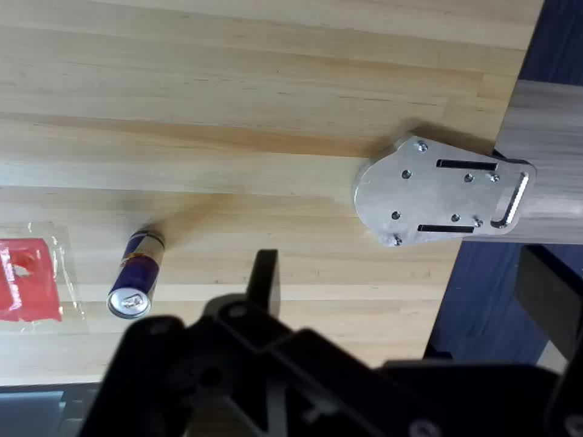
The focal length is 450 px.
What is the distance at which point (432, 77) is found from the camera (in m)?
0.58

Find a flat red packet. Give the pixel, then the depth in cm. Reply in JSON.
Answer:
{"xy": [40, 297], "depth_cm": 69.5}

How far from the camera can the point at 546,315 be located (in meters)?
0.14

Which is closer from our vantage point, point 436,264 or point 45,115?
point 45,115

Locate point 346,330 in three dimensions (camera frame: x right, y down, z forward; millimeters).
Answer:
(99, 202, 797)

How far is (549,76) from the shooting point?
1367 mm

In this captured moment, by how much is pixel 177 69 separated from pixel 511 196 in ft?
1.75

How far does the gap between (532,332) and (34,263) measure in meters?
2.01

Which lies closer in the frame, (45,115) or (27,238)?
(45,115)

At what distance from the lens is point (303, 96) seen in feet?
1.89

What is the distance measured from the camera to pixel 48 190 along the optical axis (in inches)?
23.98

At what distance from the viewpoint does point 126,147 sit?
1.930 ft

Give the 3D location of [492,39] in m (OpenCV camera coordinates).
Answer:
(0.262, -0.234, 0.570)

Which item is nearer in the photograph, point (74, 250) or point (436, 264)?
point (74, 250)

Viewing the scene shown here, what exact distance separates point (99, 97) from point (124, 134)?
0.05 metres

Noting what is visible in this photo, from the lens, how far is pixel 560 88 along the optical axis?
1.37 m

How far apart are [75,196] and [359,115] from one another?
0.40 metres

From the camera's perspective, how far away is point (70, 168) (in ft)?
1.95
